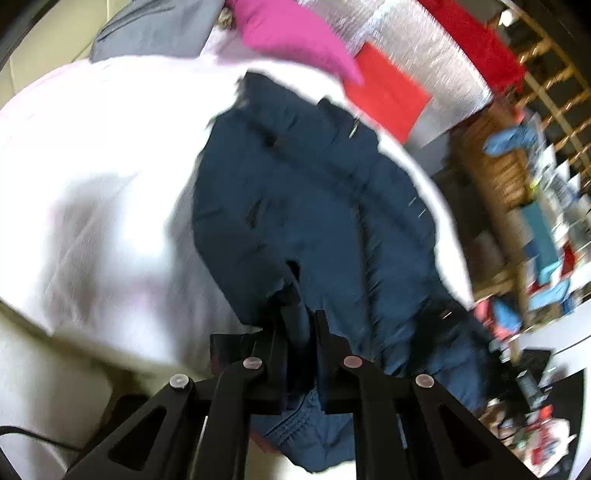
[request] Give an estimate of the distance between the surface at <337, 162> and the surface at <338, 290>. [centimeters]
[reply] 18.3 centimeters
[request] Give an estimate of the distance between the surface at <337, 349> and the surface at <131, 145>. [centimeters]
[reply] 26.4 centimeters
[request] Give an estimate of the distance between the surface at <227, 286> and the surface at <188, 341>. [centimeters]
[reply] 7.4 centimeters
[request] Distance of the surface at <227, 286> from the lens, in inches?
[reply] 4.7 inches
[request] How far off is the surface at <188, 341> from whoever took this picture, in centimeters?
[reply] 15.2 centimeters
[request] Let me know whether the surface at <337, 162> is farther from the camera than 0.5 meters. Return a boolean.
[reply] false
